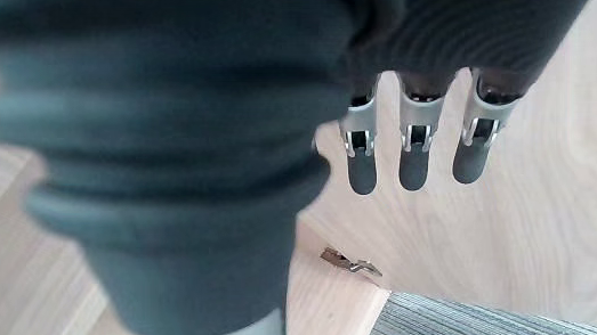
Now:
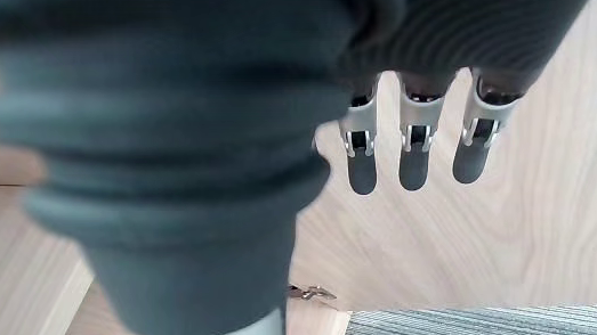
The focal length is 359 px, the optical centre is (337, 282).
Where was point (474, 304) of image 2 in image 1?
[526, 309]
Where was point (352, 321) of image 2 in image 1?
[390, 300]
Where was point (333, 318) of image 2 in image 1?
[373, 294]
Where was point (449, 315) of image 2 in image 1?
[493, 314]
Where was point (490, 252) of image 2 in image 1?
[570, 263]
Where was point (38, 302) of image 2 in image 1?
hidden
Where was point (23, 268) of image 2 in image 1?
hidden
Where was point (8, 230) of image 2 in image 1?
hidden
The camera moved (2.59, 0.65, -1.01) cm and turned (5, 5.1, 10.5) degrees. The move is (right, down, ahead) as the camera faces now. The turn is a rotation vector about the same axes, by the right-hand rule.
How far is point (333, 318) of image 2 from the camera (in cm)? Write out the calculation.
Same point in image 1: (373, 294)
Lens distortion: small
With the camera's turn undone = (373, 294) rotated by (-5, -5.1, -10.5) degrees = (346, 321)
Disparity in x = 346 - 333 = 13 px
Pixels from centre = 346 - 337 = 9 px
Depth = (focal length * move right - pixels from centre * move ahead) / disparity = (359 * 2.59 - 9 * (-1.01)) / 13 = (929.81 - (-9.09)) / 13 = 938.9 / 13 = 72.2 cm
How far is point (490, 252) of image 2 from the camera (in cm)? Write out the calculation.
Same point in image 1: (570, 263)
Lens distortion: small
With the camera's turn undone = (570, 263) rotated by (-5, -5.1, -10.5) degrees = (522, 257)
Disparity in x = 522 - 490 = 32 px
Pixels from centre = 522 - 337 = 185 px
Depth = (focal length * move right - pixels from centre * move ahead) / disparity = (359 * 2.59 - 185 * (-1.01)) / 32 = (929.81 - (-186.85)) / 32 = 1116.66 / 32 = 34.9 cm
